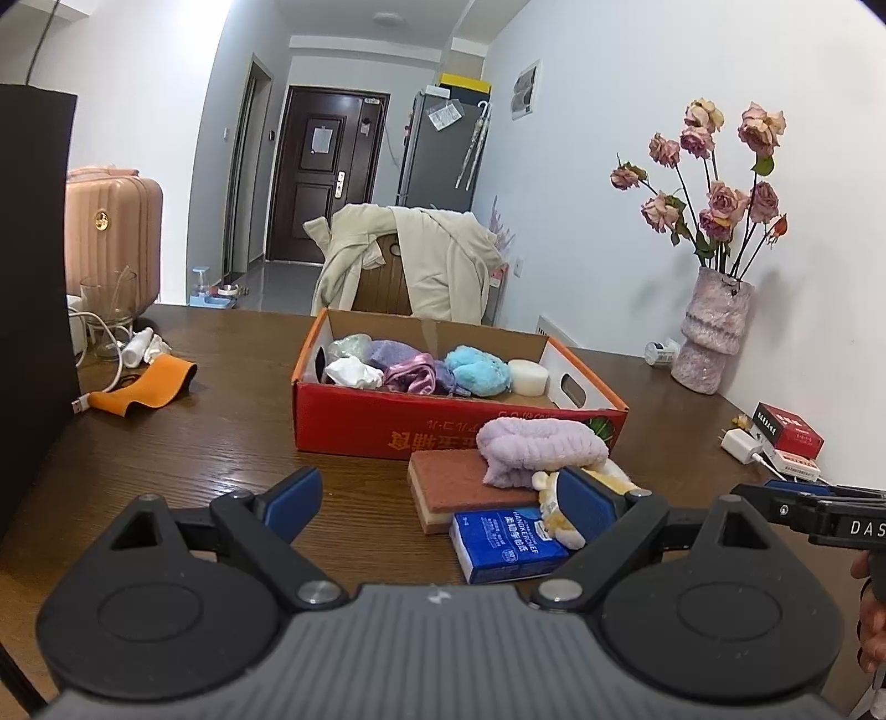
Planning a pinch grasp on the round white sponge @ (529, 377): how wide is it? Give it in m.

0.053 m.

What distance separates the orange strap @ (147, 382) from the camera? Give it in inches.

14.5 in.

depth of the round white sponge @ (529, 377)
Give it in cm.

53.4 cm.

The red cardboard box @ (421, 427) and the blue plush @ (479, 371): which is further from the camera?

The blue plush.

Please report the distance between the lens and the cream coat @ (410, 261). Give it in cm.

115.4 cm.

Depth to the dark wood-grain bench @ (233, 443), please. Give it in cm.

33.7 cm.

